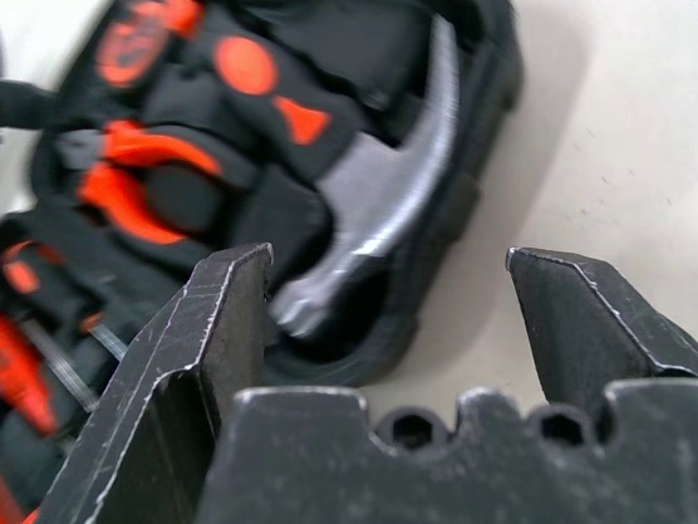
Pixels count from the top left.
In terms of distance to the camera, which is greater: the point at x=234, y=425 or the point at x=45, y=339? the point at x=45, y=339
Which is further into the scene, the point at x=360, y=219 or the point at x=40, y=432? the point at x=40, y=432
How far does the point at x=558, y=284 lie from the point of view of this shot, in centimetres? around 8.3 cm
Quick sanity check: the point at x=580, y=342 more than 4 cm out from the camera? yes
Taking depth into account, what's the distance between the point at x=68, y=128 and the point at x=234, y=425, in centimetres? around 24.6 cm
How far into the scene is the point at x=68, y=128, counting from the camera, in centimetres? around 24.7 cm
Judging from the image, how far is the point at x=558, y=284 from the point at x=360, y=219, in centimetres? around 7.5 cm
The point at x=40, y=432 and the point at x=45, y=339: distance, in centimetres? around 3.7 cm
